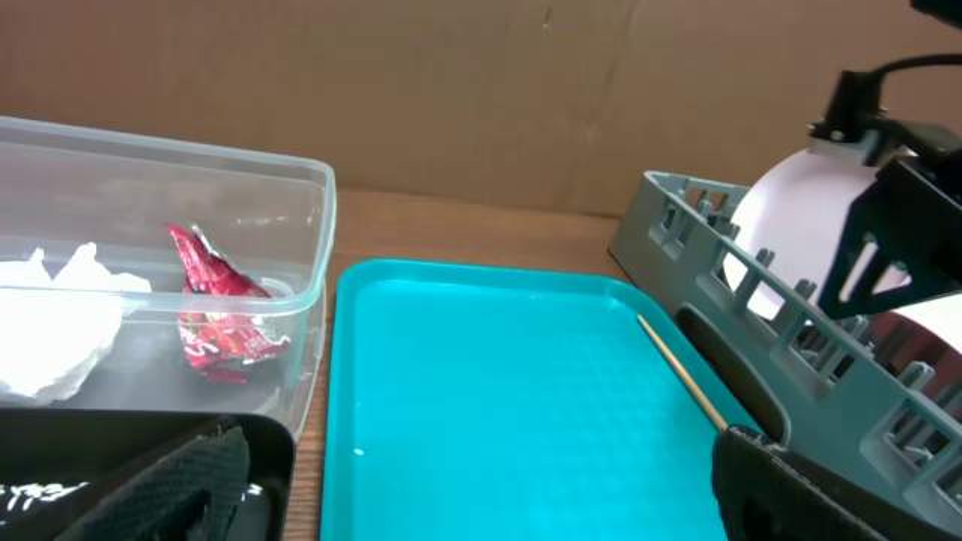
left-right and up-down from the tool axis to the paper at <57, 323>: Left 18.3 centimetres, down 4.0 centimetres.
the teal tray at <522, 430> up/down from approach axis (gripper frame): Down 16.3 centimetres.
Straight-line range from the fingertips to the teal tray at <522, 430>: 23.9 centimetres.
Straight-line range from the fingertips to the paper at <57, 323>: 21.6 centimetres.
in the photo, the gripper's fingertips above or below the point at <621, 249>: Below.
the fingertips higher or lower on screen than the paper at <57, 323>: Lower.
